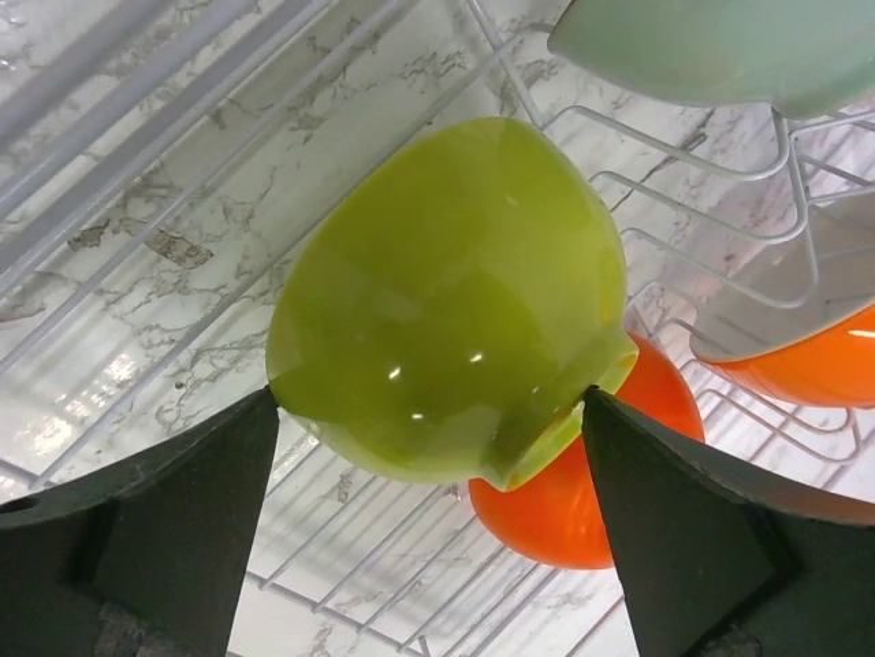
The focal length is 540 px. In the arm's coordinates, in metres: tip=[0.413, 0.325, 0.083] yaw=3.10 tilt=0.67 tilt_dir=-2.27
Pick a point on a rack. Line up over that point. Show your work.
Rack: pixel (338, 523)
Where the gripper would land: (428, 404)
Error right in the picture ≈ -0.011 m
Error up in the picture ≈ -0.091 m
Picture right, in the arm's axes = (cos(yaw), sin(yaw)) = (cos(3.10), sin(3.10)) = (-0.999, 0.042)
Picture up, in the arm's axes = (-sin(yaw), cos(yaw)) = (-0.042, -0.999)
Move = error right × picture right + error up × picture up = -0.011 × (-0.999, 0.042) + (-0.091) × (-0.042, -0.999) = (0.015, 0.090) m
New position = tip + move = (0.413, 0.325) + (0.015, 0.090) = (0.428, 0.415) m
Length of the move = √(0.015² + 0.090²) = 0.091 m
Lined up already (within 0.02 m)? 0.091 ≥ 0.02, so no
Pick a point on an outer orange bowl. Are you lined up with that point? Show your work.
Outer orange bowl: pixel (827, 368)
Where the gripper would land: (428, 404)
Error right in the picture ≈ 0.142 m
Error up in the picture ≈ -0.006 m (measured parallel to the ground, though from here the point appears above the landing spot)
Picture right, in the arm's axes = (cos(yaw), sin(yaw)) = (cos(3.10), sin(3.10)) = (-0.999, 0.042)
Picture up, in the arm's axes = (-sin(yaw), cos(yaw)) = (-0.042, -0.999)
Move = error right × picture right + error up × picture up = 0.142 × (-0.999, 0.042) + (-0.006) × (-0.042, -0.999) = (-0.142, 0.012) m
New position = tip + move = (0.413, 0.325) + (-0.142, 0.012) = (0.271, 0.337) m
Length of the move = √((-0.142)² + 0.012²) = 0.143 m
Lined up (within 0.02 m)? 0.143 ≥ 0.02, so no
